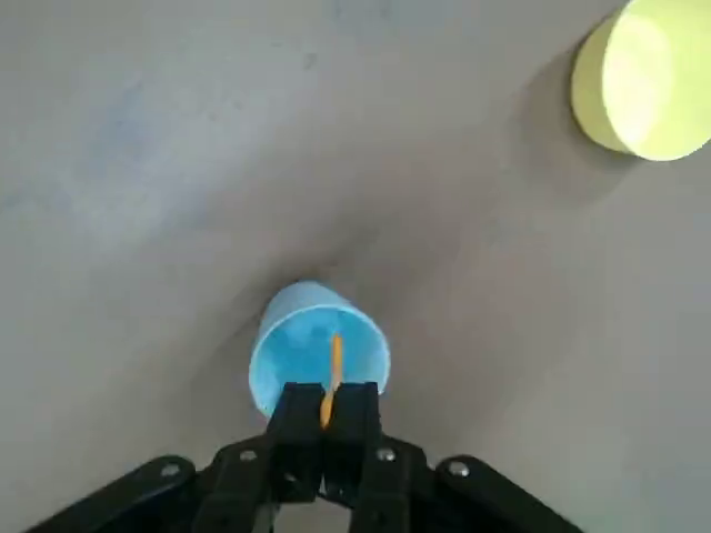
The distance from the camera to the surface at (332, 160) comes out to twelve inches.
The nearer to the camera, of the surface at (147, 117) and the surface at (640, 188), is the surface at (147, 117).
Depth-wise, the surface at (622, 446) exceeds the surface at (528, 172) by four inches.
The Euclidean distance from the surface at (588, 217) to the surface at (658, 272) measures four inches.
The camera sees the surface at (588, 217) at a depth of fourteen inches.
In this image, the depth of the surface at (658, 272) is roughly fifteen inches.
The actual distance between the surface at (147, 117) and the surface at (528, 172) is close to eleven inches.
